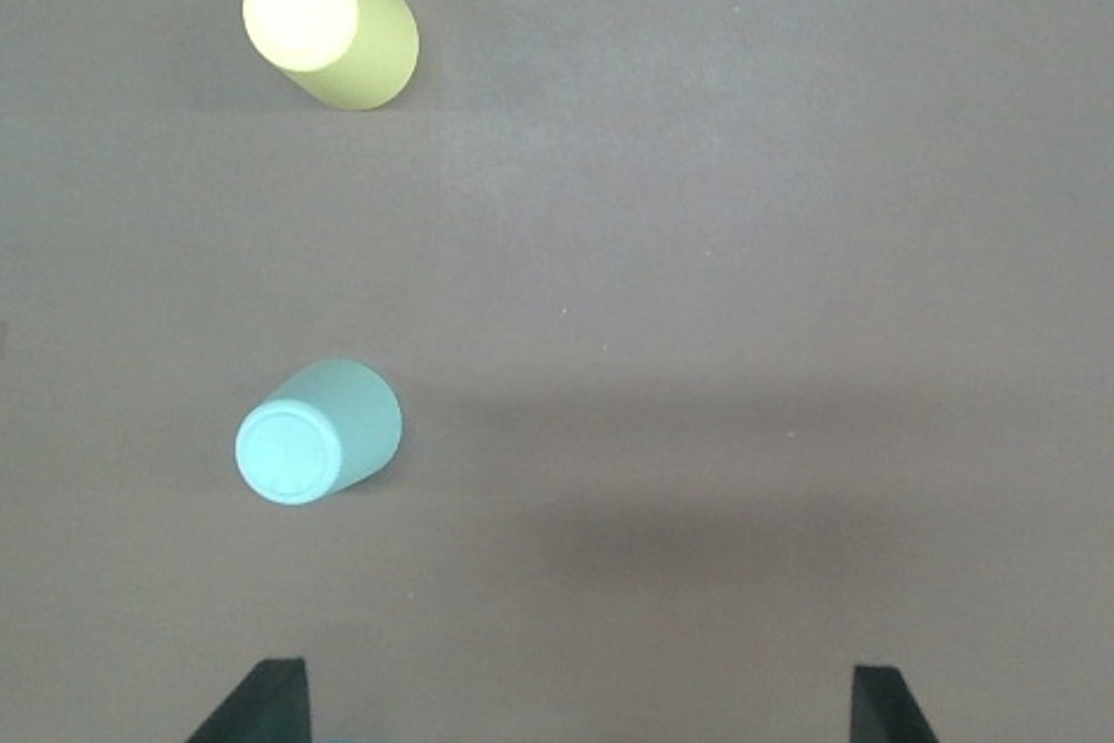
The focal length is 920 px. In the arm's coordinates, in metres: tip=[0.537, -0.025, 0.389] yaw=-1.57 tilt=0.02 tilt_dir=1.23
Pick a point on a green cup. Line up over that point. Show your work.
Green cup: at (317, 432)
Where the gripper would land: (637, 379)
Error right in the image ≈ -0.164 m
Error up in the image ≈ -0.015 m
Image right, in the arm's axes = (cos(yaw), sin(yaw)) = (cos(-1.57), sin(-1.57)) = (0.001, -1.000)
Image up, in the arm's axes = (-sin(yaw), cos(yaw)) = (1.000, 0.001)
Move = error right × image right + error up × image up = -0.164 × (0.001, -1.000) + (-0.015) × (1.000, 0.001) = (-0.015, 0.164) m
New position = tip + move = (0.537, -0.025) + (-0.015, 0.164) = (0.522, 0.139) m
Distance to move = √((-0.015)² + 0.164²) = 0.165 m
Lined up already (within 0.02 m)? 0.165 ≥ 0.02, so no
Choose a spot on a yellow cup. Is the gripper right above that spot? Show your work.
Yellow cup: at (327, 25)
Where the gripper would land: (637, 379)
Error right in the image ≈ -0.148 m
Error up in the image ≈ 0.188 m
Image right, in the arm's axes = (cos(yaw), sin(yaw)) = (cos(-1.57), sin(-1.57)) = (0.001, -1.000)
Image up, in the arm's axes = (-sin(yaw), cos(yaw)) = (1.000, 0.001)
Move = error right × image right + error up × image up = -0.148 × (0.001, -1.000) + 0.188 × (1.000, 0.001) = (0.188, 0.148) m
New position = tip + move = (0.537, -0.025) + (0.188, 0.148) = (0.725, 0.123) m
Distance to move = √(0.188² + 0.148²) = 0.239 m
Lined up (within 0.02 m)? 0.239 ≥ 0.02, so no
